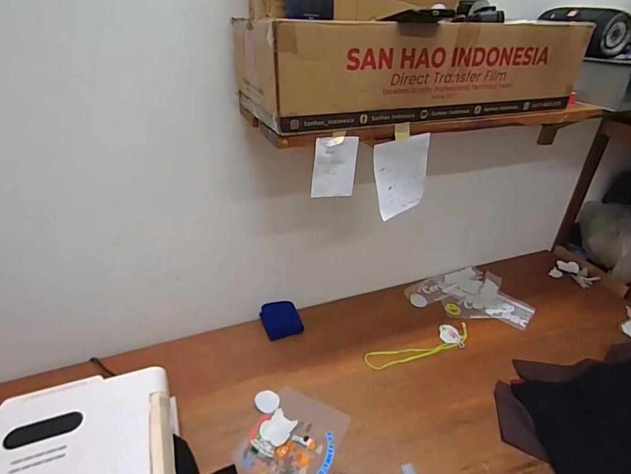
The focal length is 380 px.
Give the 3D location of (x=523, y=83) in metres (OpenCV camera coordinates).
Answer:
(0.395, -0.291, 0.720)

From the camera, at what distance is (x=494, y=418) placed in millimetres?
912

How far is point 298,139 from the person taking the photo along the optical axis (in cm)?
61.7

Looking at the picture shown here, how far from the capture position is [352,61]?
0.584 m

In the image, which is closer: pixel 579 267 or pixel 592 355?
pixel 592 355

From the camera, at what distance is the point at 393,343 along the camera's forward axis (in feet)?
3.615

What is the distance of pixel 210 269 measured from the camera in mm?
1114

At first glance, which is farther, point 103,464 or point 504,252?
point 504,252

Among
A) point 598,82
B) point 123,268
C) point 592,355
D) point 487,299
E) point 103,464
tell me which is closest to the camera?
point 103,464

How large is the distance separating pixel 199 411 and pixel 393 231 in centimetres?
76.5

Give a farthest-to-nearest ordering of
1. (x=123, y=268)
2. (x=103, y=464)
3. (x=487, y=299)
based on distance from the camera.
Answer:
(x=487, y=299) > (x=123, y=268) > (x=103, y=464)

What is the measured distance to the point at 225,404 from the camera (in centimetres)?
92.6

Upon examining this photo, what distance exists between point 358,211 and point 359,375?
0.475 m

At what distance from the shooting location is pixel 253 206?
1113 mm

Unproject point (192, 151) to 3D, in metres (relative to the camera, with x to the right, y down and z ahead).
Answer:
(-0.316, -0.219, 0.980)

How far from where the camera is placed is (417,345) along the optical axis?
3.625 ft

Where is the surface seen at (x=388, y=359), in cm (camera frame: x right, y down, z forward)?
(20.7, 34.6, 106.0)

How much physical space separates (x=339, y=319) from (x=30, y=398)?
0.766 meters

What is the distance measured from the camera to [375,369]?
1.029 metres

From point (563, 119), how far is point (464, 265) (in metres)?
0.755

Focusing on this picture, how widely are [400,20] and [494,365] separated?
911 mm

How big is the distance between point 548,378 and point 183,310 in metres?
1.011

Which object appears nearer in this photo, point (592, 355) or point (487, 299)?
point (592, 355)
